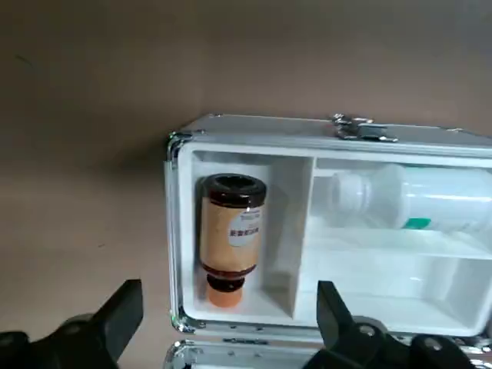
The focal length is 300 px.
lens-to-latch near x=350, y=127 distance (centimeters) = 18.8
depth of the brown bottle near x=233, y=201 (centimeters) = 19.2
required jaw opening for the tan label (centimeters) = 4.1
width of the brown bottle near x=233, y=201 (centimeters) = 4.2
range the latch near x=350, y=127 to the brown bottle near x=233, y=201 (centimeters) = 8.8
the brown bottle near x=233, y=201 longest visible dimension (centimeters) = 10.3
